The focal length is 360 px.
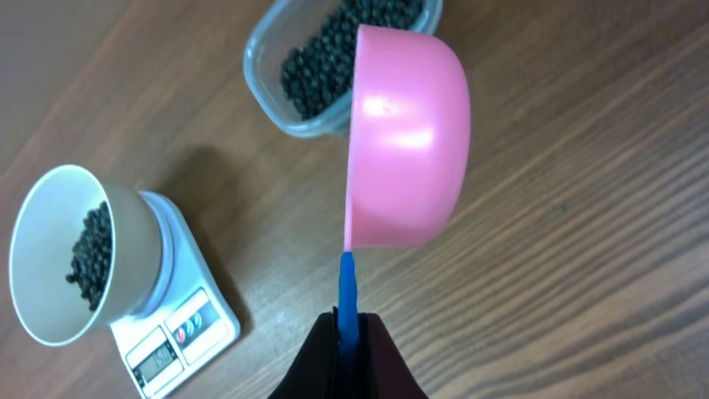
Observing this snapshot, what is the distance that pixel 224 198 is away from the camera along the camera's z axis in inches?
15.45

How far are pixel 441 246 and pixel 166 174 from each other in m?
0.335

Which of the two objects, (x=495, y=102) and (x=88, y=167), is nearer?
(x=495, y=102)

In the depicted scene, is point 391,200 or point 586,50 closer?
point 391,200

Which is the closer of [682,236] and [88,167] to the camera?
[682,236]

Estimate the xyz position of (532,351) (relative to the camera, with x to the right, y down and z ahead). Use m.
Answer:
(0.132, 0.112, 0.260)

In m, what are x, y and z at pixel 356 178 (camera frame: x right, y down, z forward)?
(0.001, -0.005, 0.097)

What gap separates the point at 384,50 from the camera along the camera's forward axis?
3.89 inches

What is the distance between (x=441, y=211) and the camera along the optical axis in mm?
105

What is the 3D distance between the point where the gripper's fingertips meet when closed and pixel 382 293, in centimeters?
22.2

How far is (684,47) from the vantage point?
24.3 centimetres

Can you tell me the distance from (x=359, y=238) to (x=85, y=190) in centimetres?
39.7

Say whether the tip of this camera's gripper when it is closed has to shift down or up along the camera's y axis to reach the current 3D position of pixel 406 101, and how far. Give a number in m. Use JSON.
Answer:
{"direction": "up", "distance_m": 0.060}

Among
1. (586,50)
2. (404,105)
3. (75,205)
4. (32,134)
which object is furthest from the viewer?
(32,134)

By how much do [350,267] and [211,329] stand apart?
0.318 meters

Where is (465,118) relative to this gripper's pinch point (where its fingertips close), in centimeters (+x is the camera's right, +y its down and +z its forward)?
(3.2, -5.7, 0.6)

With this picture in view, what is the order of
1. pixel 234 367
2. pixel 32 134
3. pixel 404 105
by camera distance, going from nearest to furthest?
pixel 404 105
pixel 234 367
pixel 32 134

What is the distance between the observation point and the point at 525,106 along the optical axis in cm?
27.9

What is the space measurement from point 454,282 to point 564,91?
0.168m

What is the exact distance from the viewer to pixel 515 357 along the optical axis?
0.866 ft

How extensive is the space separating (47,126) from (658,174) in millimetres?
756

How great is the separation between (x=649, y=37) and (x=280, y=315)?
0.373 metres

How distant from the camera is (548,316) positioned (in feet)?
0.847

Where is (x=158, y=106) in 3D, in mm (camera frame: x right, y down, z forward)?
(-243, -117, 453)

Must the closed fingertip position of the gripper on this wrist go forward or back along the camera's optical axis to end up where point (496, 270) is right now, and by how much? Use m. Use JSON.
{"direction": "forward", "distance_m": 0.180}

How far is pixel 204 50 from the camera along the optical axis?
0.431 m

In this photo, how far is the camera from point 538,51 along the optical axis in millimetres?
279
